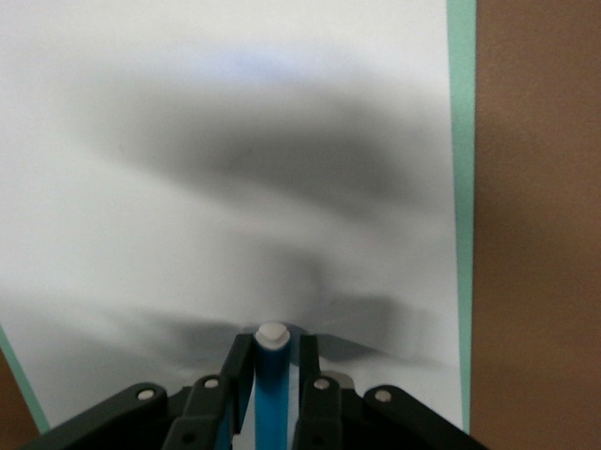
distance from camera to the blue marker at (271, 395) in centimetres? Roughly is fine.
15 cm
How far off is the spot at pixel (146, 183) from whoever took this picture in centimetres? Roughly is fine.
14 cm
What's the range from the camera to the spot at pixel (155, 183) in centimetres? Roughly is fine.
14 cm
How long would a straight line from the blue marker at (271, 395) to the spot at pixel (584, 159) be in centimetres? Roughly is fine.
15 cm
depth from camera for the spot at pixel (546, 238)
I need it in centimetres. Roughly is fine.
14 cm
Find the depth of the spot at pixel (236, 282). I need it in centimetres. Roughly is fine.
16 cm
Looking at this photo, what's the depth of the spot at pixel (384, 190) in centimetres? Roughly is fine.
14 cm
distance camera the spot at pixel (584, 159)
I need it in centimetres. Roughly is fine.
13 cm
